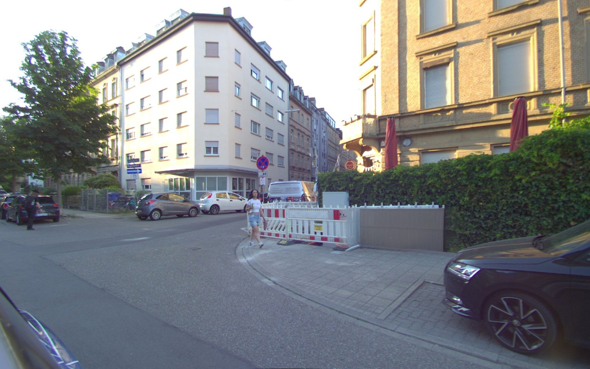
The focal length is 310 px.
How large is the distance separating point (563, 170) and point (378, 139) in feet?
33.3

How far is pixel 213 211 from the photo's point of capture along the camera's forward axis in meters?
19.8

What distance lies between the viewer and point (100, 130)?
19.5m

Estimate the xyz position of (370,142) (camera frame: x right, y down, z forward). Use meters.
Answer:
(4.10, -2.03, 15.77)

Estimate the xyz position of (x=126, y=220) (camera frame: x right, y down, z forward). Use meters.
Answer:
(-9.54, 2.06, 17.79)

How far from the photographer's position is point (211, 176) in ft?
87.7

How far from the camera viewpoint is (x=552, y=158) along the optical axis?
6.03 meters

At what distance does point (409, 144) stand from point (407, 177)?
7594 millimetres

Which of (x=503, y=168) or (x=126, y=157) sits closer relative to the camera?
(x=503, y=168)

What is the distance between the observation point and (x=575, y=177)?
19.7ft

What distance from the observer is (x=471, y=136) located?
43.3ft

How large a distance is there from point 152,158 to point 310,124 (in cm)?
2865

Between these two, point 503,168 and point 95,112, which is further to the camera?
point 95,112

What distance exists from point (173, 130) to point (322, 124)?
37.5 m

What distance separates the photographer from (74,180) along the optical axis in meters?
47.5

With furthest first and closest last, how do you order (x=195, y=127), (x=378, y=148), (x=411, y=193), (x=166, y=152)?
1. (x=166, y=152)
2. (x=195, y=127)
3. (x=378, y=148)
4. (x=411, y=193)

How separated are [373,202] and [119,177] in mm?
35897

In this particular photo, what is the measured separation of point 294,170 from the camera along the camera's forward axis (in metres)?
44.3

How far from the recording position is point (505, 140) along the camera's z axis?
40.8 ft

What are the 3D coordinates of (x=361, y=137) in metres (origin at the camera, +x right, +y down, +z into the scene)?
(3.61, -2.27, 15.54)

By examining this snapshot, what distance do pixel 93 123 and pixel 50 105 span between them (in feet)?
10.7

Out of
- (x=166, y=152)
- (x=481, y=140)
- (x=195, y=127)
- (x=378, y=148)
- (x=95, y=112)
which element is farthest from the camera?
(x=166, y=152)

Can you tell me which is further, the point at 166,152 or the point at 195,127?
the point at 166,152
